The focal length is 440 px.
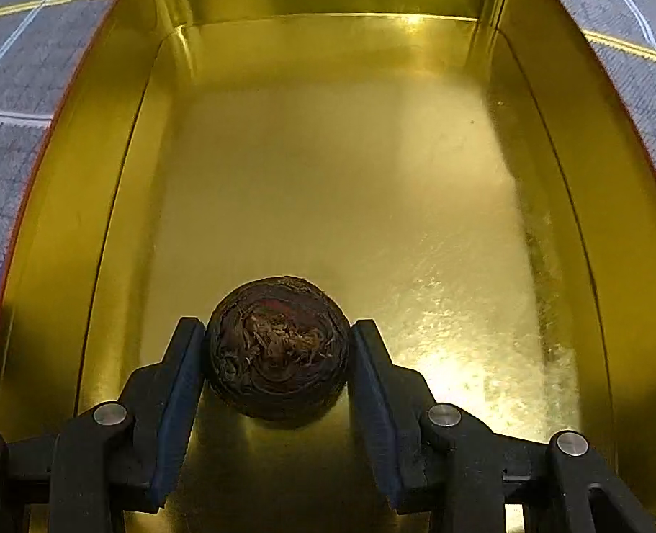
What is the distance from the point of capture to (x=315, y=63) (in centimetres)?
18.1

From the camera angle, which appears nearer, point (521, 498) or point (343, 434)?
point (521, 498)

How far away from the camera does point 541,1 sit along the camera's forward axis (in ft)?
0.47

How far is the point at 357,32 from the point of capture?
0.19 metres

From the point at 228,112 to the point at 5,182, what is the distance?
10.9 cm

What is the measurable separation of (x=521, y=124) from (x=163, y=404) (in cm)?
16.9

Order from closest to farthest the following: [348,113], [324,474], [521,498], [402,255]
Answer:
[521,498]
[324,474]
[402,255]
[348,113]

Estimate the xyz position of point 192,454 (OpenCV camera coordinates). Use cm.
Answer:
(-3.9, 5.8, 12.1)

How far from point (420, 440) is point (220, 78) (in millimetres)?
165

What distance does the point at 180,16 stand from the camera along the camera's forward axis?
180mm

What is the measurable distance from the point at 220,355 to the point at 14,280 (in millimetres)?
57

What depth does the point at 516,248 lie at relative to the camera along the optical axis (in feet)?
0.49

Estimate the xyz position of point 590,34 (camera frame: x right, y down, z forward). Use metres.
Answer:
(0.160, -0.127, 0.200)

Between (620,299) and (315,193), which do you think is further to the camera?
(315,193)

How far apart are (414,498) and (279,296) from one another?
61 mm

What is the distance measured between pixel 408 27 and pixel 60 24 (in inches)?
8.18

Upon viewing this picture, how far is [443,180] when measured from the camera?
0.520 ft

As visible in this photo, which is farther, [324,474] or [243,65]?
[243,65]

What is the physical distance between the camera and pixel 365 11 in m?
0.19

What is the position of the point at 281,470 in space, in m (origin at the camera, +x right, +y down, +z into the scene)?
(-0.012, 0.060, 0.120)

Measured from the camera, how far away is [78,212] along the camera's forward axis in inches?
4.92

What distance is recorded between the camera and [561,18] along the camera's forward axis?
0.13 metres

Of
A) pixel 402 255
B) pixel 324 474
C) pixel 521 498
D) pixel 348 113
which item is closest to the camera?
pixel 521 498
